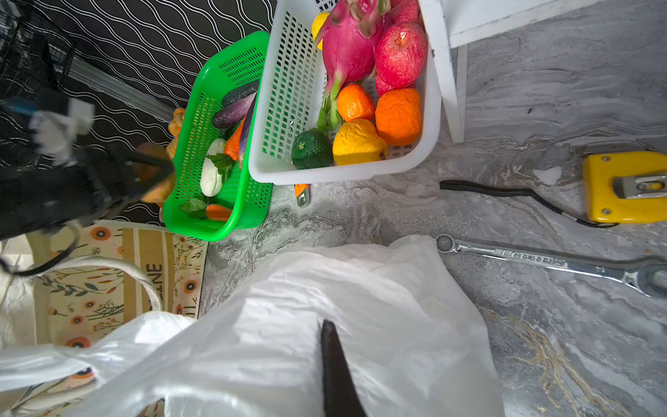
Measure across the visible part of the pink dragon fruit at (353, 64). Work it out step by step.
Physical size ≈ 6.9 cm
Endpoints: (322, 56), (373, 70)
Size in the image = √((373 − 322)² + (70 − 56)²) = 53 px
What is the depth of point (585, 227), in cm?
21.7
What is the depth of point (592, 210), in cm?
20.5
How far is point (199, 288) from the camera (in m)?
0.530
